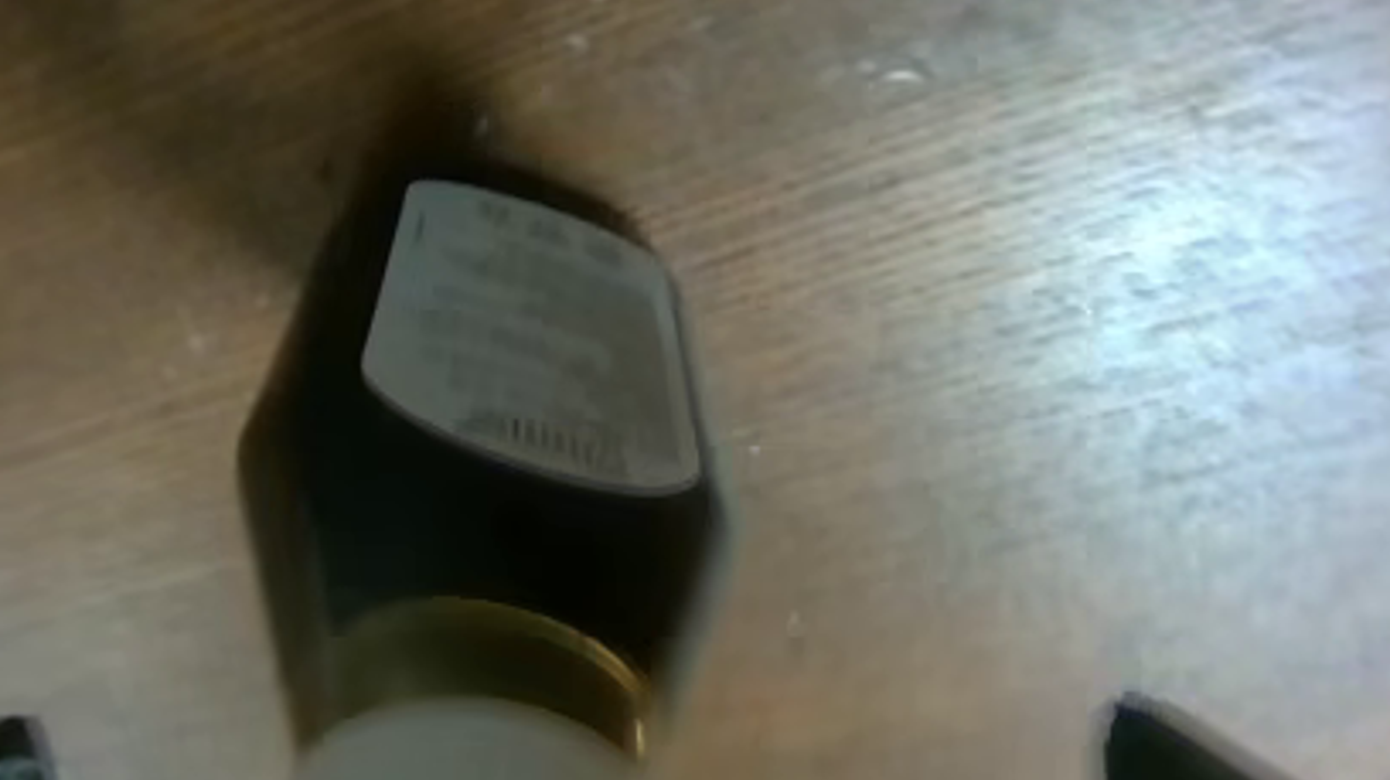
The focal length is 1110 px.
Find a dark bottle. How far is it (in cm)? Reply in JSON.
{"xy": [478, 464], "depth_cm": 9.6}
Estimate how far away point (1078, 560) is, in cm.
19.0
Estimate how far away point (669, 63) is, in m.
0.14
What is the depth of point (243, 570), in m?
0.19
